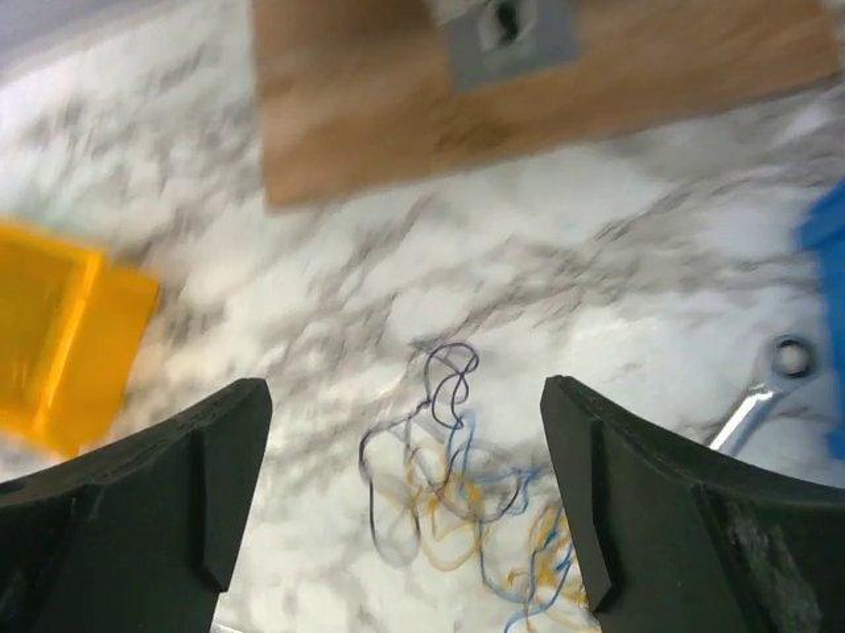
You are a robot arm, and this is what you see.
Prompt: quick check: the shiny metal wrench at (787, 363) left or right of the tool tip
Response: right

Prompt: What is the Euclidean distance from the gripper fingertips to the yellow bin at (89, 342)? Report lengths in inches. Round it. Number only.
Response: 14

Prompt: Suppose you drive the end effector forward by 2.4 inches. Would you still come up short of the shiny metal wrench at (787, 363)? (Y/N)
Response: Y

